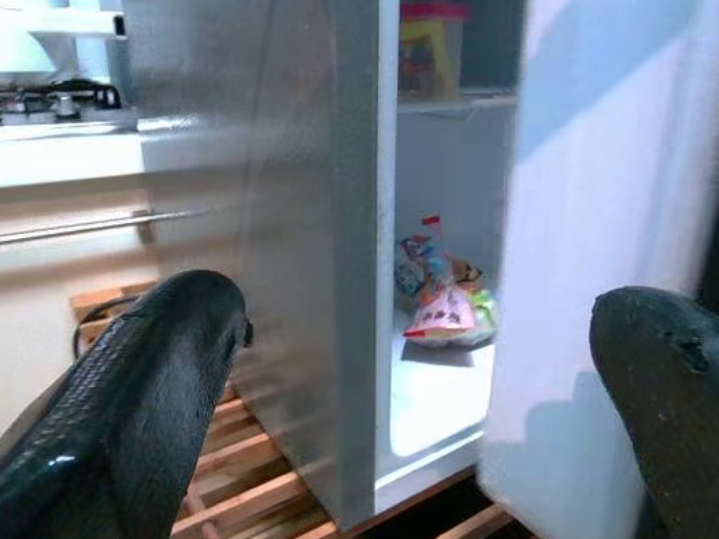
Q: distance between the snack bag at (443, 305) and the spot at (186, 398) (cm)?
39.3
how far away is the snack bag at (443, 305) from the camera in this shot
In cm, please.
46.0
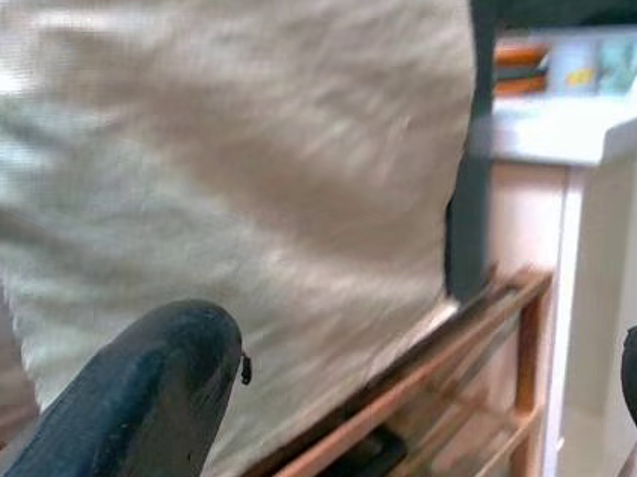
Q: distance between the spot at (538, 266) and the spot at (332, 165) (cm)?
41.6
how far away is the cloth at (231, 133) from the camera in this shot
In cm, please.
32.0
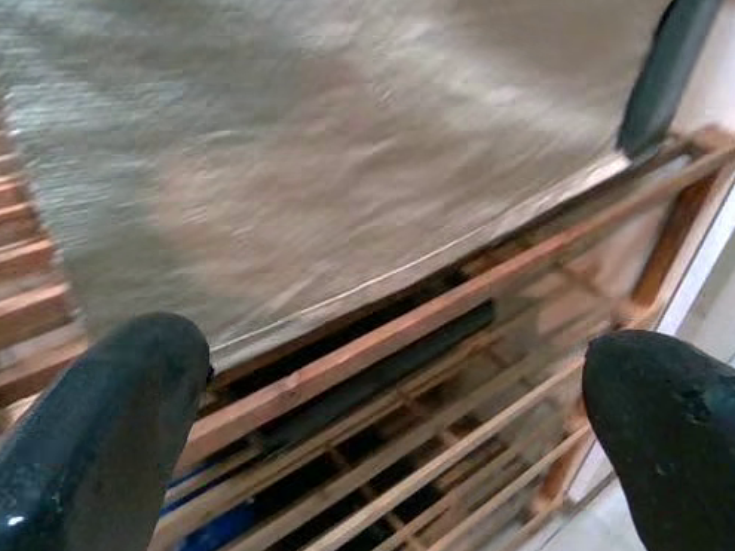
Q: distance between the spot at (521, 2) and the pallet slats at (412, 330) (cm)?
15.9
how far away is the pallet slats at (412, 330) from the camera in this shot
In cm, please.
31.4
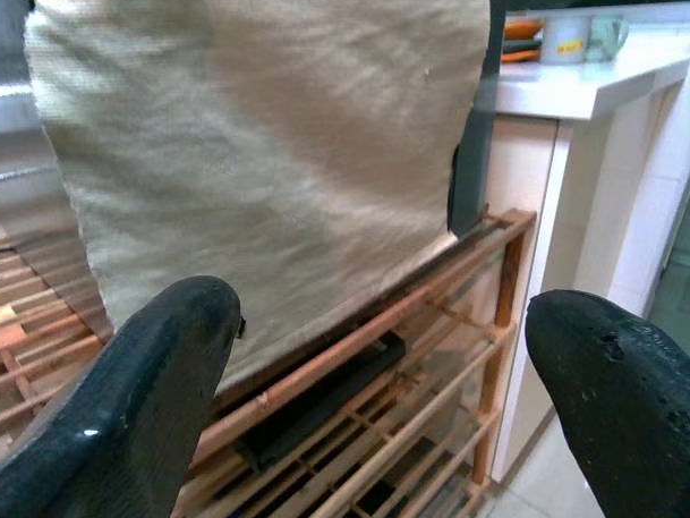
Q: distance between the rack at (437, 333) and the spot at (414, 501) (cm)?
24.5
how far away is the cloth at (269, 141) from the camera in this shot
In cm, please.
27.4
